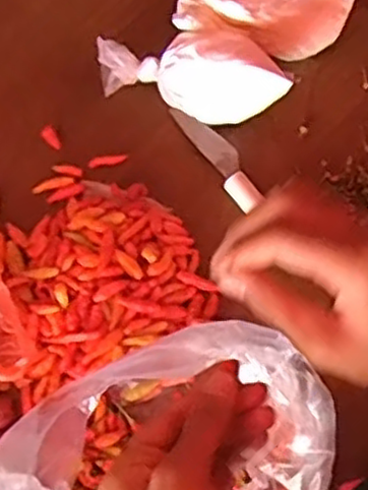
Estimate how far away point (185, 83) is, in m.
0.658
